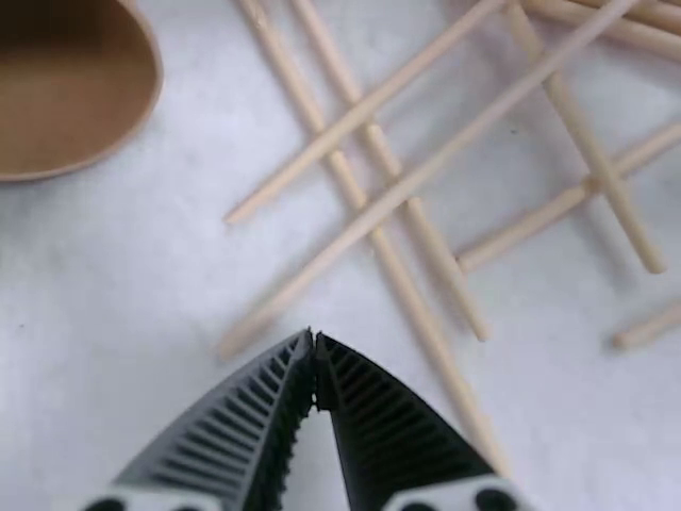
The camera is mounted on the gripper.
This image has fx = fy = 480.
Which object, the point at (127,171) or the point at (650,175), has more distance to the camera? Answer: The point at (127,171)
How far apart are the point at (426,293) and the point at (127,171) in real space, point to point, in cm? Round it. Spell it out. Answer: Eleven centimetres
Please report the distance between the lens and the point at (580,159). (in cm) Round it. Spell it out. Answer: Fourteen centimetres
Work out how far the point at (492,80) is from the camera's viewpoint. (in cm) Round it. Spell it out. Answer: Fifteen centimetres
